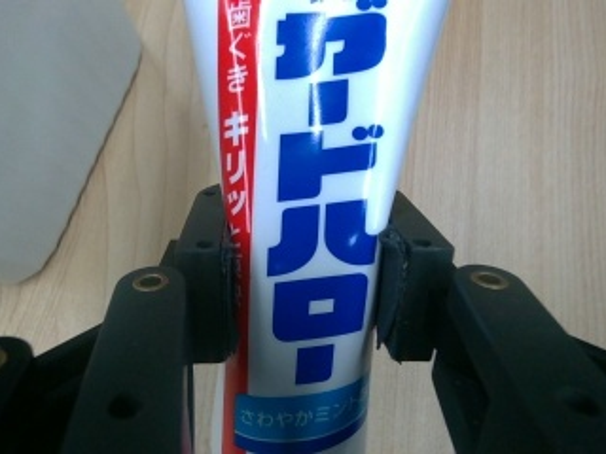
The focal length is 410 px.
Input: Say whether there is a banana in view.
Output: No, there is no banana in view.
Input: Is the spot at pixel (x=330, y=120) less than 3.2 centimeters out from the lens? True or false?
Output: false
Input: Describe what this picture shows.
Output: A black gripper holds a white toothpaste tube with blue Japanese lettering and a red stripe above a light wood-grain surface, with a flat grey object at the upper left.
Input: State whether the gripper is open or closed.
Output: Closed around a tube
